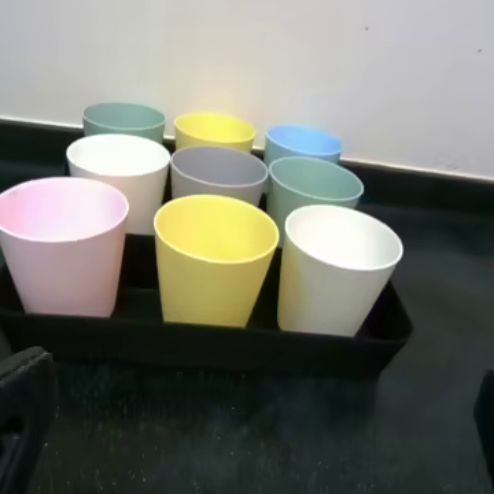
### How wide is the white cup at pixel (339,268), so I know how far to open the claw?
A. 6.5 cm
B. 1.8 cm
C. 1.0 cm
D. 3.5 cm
A. 6.5 cm

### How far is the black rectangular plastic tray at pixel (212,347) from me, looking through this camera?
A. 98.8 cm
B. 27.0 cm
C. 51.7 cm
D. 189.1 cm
B. 27.0 cm

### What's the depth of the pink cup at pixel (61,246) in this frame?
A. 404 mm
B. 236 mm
B. 236 mm

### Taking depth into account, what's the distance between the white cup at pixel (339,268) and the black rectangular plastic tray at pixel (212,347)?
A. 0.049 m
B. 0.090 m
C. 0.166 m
B. 0.090 m

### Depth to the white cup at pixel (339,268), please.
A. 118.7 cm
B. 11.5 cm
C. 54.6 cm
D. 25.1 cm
D. 25.1 cm

